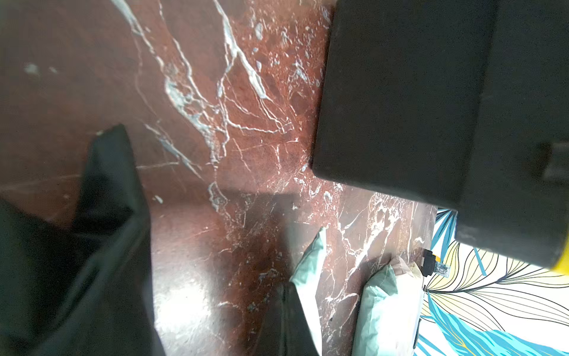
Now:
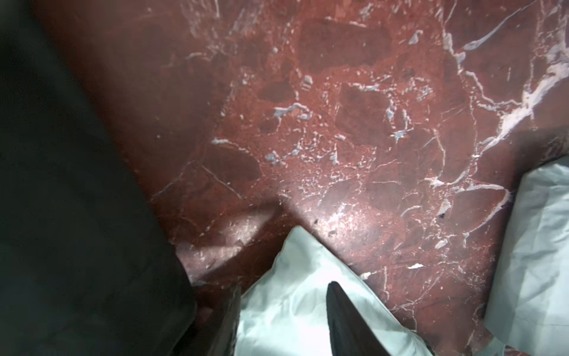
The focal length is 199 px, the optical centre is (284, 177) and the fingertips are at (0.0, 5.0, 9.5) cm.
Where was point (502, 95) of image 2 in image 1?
[357, 247]
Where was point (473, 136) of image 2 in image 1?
[346, 269]
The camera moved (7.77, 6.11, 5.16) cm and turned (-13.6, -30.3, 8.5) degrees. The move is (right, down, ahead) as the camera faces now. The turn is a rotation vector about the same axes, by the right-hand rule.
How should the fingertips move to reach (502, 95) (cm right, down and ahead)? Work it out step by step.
Same point in image 1: (357, 247)
Lens distortion: small, but non-square pixels can throw off triangulation
Depth by eye ≈ 14.0 cm
Right of the camera ≈ 15.4 cm
Down from the camera ≈ -5.4 cm
Offset = (right, down, depth) - fingertips = (15.4, -5.4, 14.0) - (0.0, 5.0, 9.5) = (15.4, -10.4, 4.5) cm
Between the fingers? no
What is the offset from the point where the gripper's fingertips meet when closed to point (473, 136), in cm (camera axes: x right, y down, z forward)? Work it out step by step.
Same point in image 1: (346, 269)
Lens distortion: small, but non-square pixels can throw off triangulation
Depth by eye ≈ 14.2 cm
Right of the camera ≈ 13.6 cm
Down from the camera ≈ -2.7 cm
Offset = (right, down, depth) - fingertips = (13.6, -2.7, 14.2) - (0.0, 5.0, 9.5) = (13.6, -7.7, 4.7) cm
Between the fingers? no
